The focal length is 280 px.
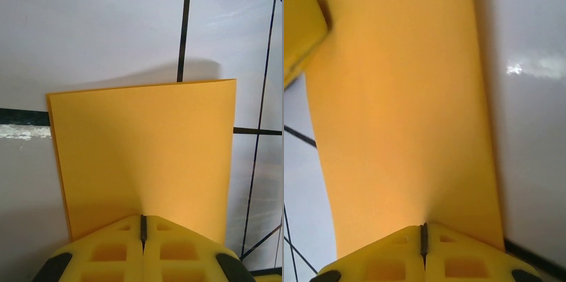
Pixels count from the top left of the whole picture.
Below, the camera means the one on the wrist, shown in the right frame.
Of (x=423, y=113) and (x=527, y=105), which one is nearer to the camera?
(x=527, y=105)

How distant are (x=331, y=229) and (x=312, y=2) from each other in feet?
0.371

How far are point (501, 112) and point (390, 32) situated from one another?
0.139ft

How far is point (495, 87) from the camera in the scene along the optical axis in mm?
66

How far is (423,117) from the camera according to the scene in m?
0.083

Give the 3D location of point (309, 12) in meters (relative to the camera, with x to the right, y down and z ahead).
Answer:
(-0.041, -0.046, 0.095)

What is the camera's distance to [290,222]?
19.5 cm

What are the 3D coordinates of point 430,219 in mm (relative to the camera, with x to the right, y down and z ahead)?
(2, 26, 92)

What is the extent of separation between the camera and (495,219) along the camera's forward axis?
0.246ft

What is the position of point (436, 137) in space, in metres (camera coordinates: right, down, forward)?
(0.004, -0.001, 0.081)

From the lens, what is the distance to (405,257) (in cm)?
7.0

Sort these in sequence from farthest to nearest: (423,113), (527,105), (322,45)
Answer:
1. (322,45)
2. (423,113)
3. (527,105)

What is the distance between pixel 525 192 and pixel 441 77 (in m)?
0.037

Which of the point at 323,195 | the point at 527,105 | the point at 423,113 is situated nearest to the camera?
the point at 527,105

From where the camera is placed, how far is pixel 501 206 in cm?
7.3

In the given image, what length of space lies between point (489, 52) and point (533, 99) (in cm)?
1.5

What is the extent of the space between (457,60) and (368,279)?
0.198 feet

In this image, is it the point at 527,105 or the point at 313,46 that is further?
the point at 313,46

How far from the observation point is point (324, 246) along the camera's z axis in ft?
0.540

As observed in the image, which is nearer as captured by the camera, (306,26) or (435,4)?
(435,4)

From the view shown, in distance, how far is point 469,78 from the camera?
70 mm

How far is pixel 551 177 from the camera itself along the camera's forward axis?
0.204 ft
